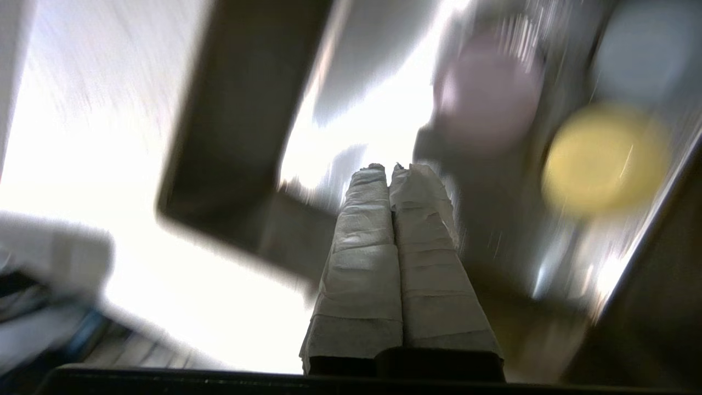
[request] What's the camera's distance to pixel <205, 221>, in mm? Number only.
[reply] 331
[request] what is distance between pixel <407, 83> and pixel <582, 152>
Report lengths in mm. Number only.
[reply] 235
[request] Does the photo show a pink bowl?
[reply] yes
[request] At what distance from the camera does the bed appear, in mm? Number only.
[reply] not in the image
